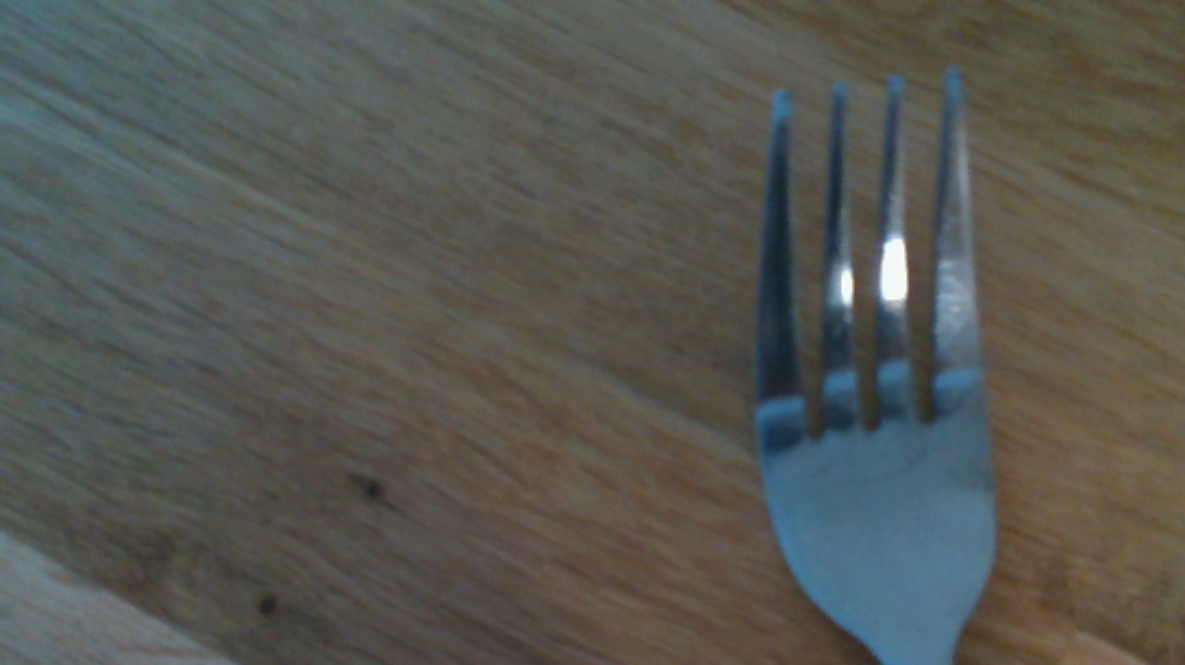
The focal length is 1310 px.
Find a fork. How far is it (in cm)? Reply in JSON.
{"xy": [879, 511], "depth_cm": 16.3}
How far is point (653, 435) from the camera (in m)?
0.17
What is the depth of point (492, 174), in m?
0.17
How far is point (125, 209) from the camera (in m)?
0.17
